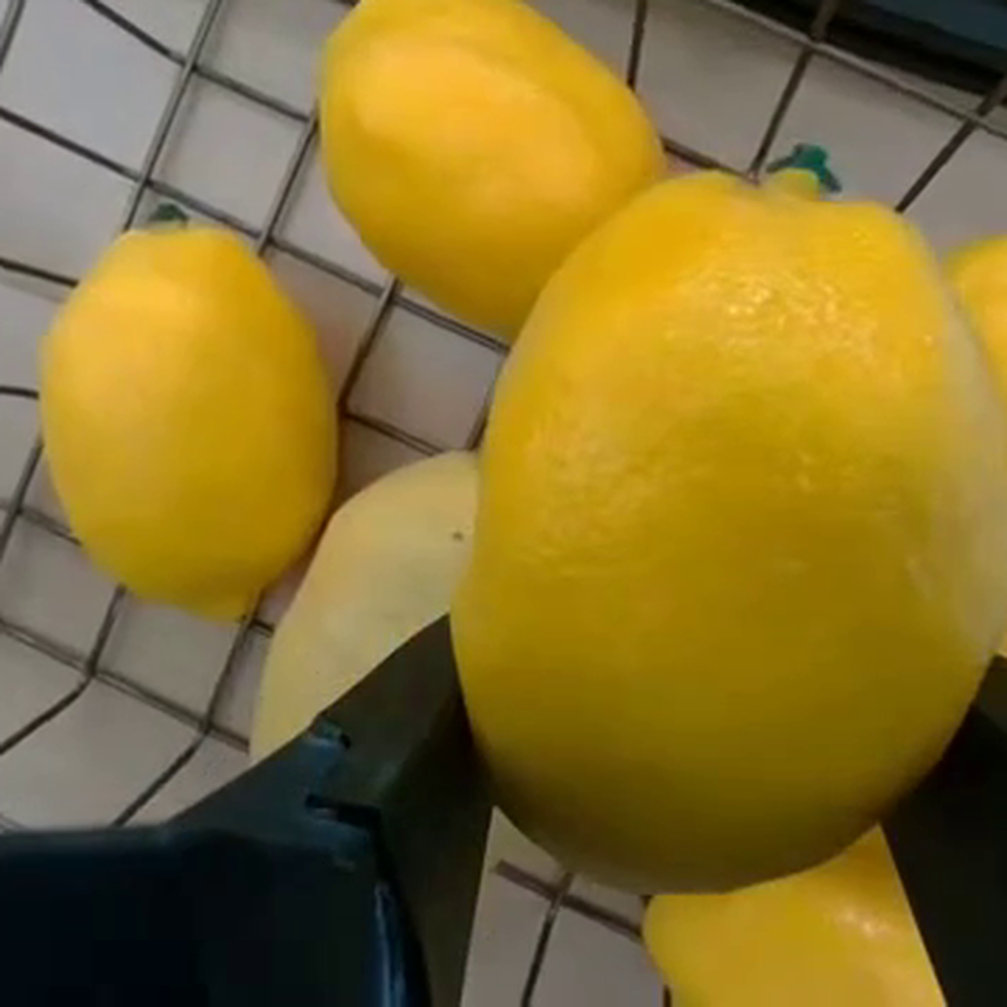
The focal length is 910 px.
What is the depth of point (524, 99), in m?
0.135
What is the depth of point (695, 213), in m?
0.074
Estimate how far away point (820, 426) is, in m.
0.067
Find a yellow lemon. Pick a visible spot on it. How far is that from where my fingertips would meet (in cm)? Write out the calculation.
Where the fingertips would meet: pixel (672, 658), depth ≈ 10.9 cm
Yellow lemon: pixel (183, 387), depth ≈ 14.8 cm
Forward = object depth - fingertip depth = 14.8 - 10.9 = 3.9 cm
Right of the fingertips ≈ -7.6 cm
Down from the fingertips ≈ -3.7 cm
Straight-line distance = √(forward² + right² + down²) = √(3.9² + (-7.6)² + (-3.7)²) = 9.3 cm
